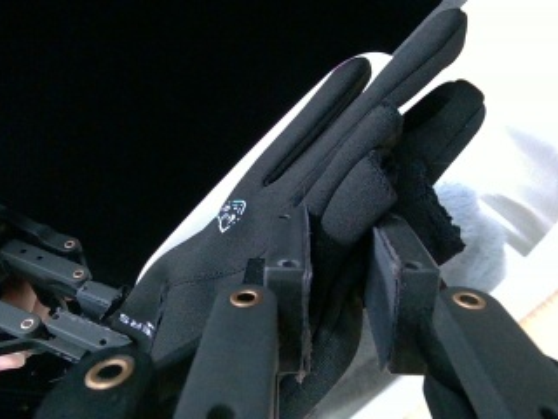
The surface at (293, 274) lies at roughly three inches from the camera.
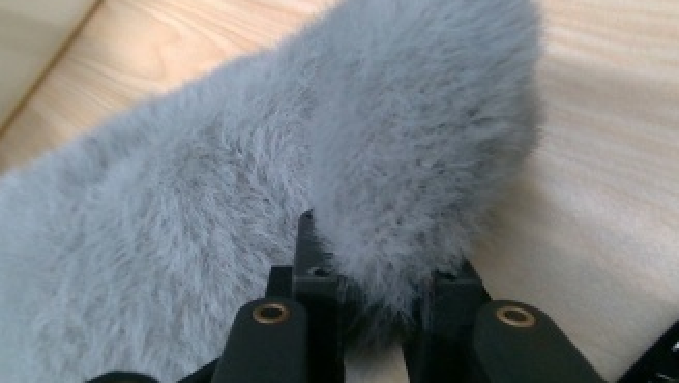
The surface at (495, 241) lies at roughly five inches from the camera.
